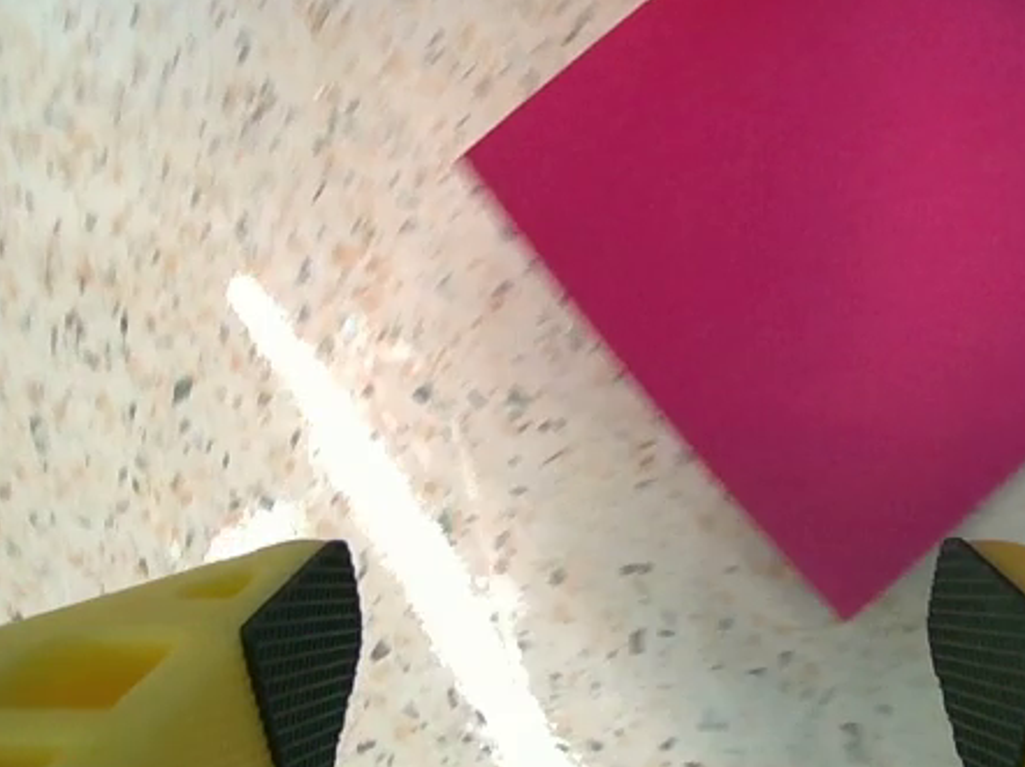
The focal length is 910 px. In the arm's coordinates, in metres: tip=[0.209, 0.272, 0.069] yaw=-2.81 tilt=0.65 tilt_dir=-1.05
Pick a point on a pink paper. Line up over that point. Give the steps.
Pink paper: pixel (877, 195)
Where the gripper would land: (697, 520)
Error right in the image ≈ 0.032 m
Error up in the image ≈ 0.053 m
Image right, in the arm's axes = (cos(yaw), sin(yaw)) = (cos(-2.81), sin(-2.81)) = (-0.946, -0.326)
Image up, in the arm's axes = (-sin(yaw), cos(yaw)) = (0.326, -0.946)
Move = error right × image right + error up × image up = 0.032 × (-0.946, -0.326) + 0.053 × (0.326, -0.946) = (-0.013, -0.061) m
New position = tip + move = (0.209, 0.272) + (-0.013, -0.061) = (0.196, 0.211) m
Distance to move = √((-0.013)² + (-0.061)²) = 0.062 m
Lined up already (within 0.02 m)? 0.062 ≥ 0.02, so no
